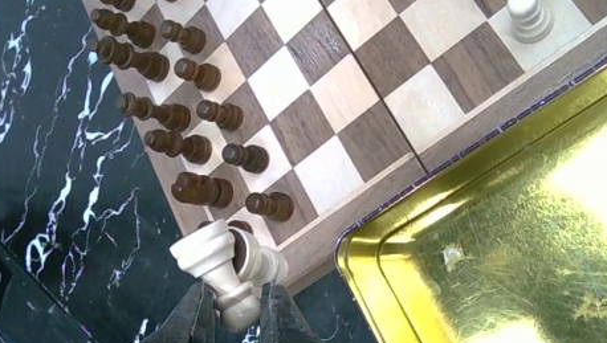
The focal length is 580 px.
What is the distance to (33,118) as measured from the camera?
47.3 cm

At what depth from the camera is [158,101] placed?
366mm

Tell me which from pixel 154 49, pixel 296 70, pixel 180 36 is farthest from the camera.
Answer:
pixel 154 49

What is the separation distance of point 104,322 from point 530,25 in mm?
331

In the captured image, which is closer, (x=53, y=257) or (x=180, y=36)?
(x=180, y=36)

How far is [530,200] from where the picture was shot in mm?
266

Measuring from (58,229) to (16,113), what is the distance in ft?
0.39

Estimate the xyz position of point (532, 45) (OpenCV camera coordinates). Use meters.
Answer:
(0.097, -0.053, 0.257)

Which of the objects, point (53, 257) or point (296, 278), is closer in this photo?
point (296, 278)

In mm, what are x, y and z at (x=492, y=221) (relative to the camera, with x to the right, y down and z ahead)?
(88, 24, 273)

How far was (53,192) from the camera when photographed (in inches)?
17.66

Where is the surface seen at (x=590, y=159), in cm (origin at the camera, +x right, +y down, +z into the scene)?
(12.3, -0.5, 25.7)

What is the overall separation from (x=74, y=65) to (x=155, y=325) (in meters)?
0.22

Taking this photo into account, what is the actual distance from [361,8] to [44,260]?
0.32 metres

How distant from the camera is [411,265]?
0.947ft

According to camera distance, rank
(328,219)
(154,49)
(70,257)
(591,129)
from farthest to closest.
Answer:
(70,257)
(154,49)
(328,219)
(591,129)

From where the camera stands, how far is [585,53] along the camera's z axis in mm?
245

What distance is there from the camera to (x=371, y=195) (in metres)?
0.28

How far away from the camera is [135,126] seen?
0.41 m

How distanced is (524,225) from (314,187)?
10.2 cm

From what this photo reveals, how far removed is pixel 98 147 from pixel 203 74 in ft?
0.46

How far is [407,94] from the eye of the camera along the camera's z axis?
281 mm

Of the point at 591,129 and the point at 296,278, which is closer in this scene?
the point at 591,129
